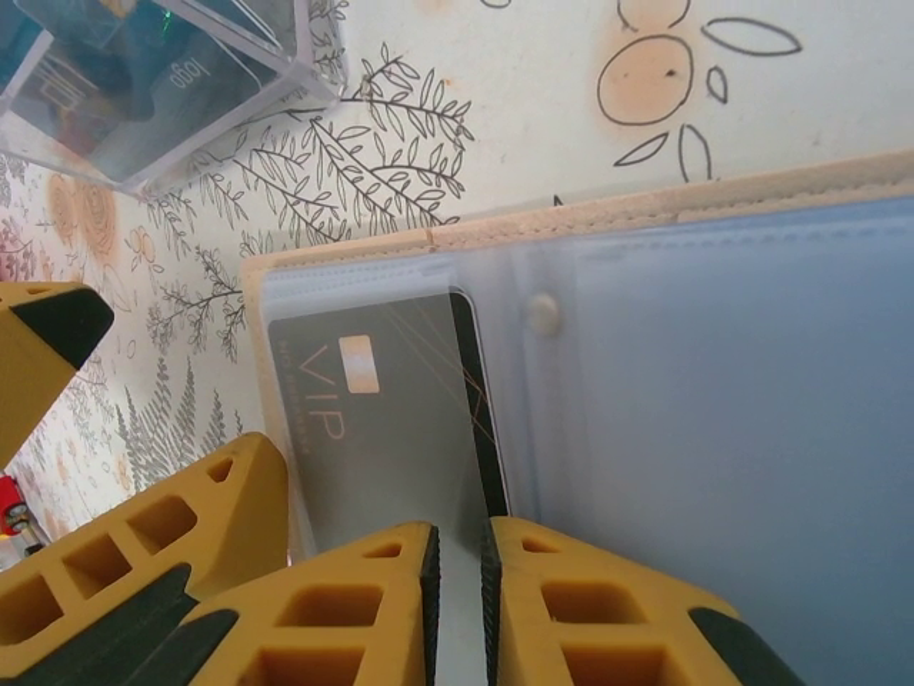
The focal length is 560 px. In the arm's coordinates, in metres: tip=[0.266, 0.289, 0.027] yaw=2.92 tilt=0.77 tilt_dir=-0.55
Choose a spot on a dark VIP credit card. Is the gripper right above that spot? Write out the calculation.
Dark VIP credit card: at (379, 413)
Going straight down, the gripper lands at: (482, 533)
Error right in the image ≈ -0.023 m
Error up in the image ≈ 0.017 m
Image right, in the arm's axes = (cos(yaw), sin(yaw)) = (cos(2.92), sin(2.92)) = (-0.976, 0.220)
Image up, in the arm's axes = (-sin(yaw), cos(yaw)) = (-0.220, -0.976)
Move = error right * image right + error up * image up = -0.023 * (-0.976, 0.220) + 0.017 * (-0.220, -0.976) = (0.019, -0.022) m
New position = tip + move = (0.266, 0.289) + (0.019, -0.022) = (0.285, 0.267) m
Distance to move = sqrt(0.019^2 + (-0.022)^2) = 0.029 m
Lined up (within 0.02 m)? 0.029 >= 0.02, so no
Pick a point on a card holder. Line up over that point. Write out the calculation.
Card holder: at (744, 429)
Going straight down, the gripper lands at: (482, 533)
Error right in the image ≈ 0.039 m
Error up in the image ≈ 0.029 m
Image right, in the arm's axes = (cos(yaw), sin(yaw)) = (cos(2.92), sin(2.92)) = (-0.976, 0.220)
Image up, in the arm's axes = (-sin(yaw), cos(yaw)) = (-0.220, -0.976)
Move = error right * image right + error up * image up = 0.039 * (-0.976, 0.220) + 0.029 * (-0.220, -0.976) = (-0.044, -0.020) m
New position = tip + move = (0.266, 0.289) + (-0.044, -0.020) = (0.222, 0.269) m
Distance to move = sqrt((-0.044)^2 + (-0.020)^2) = 0.048 m
Lined up to begin with (within 0.02 m)? 0.048 >= 0.02, so no
